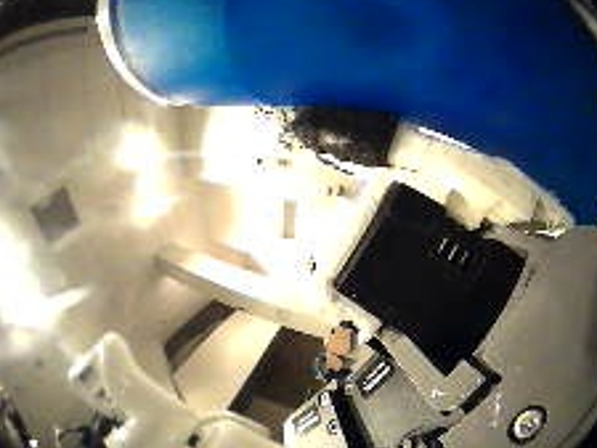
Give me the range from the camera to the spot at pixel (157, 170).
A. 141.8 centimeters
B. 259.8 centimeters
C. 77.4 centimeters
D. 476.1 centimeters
B
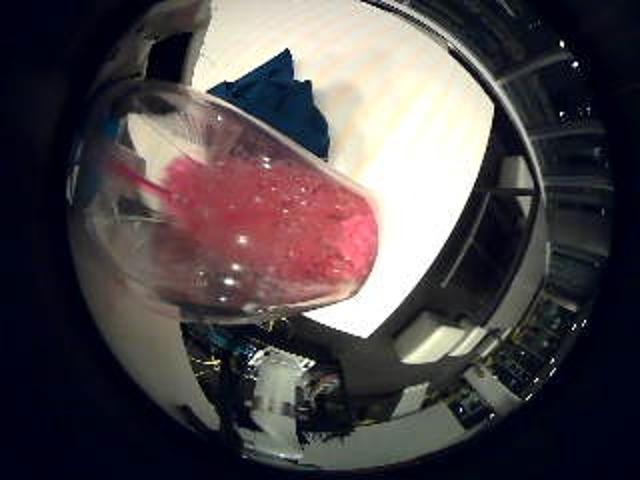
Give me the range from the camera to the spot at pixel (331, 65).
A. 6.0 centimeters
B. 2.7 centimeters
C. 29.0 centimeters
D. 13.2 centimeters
C
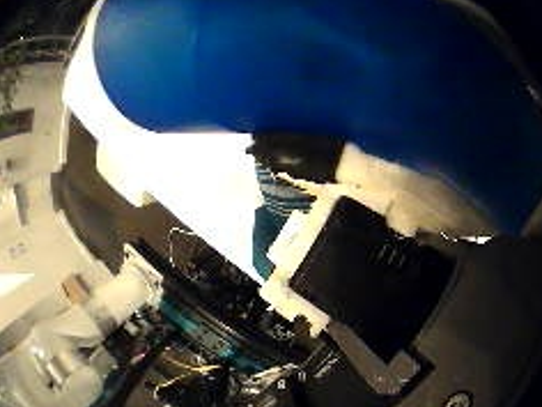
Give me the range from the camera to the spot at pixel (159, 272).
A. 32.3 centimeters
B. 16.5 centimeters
A
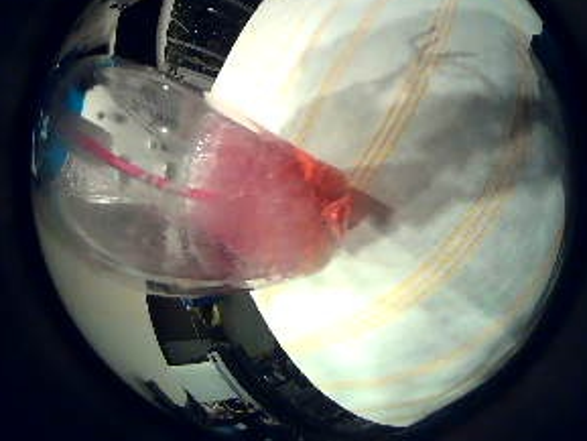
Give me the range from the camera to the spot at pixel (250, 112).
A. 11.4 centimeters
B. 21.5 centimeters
B
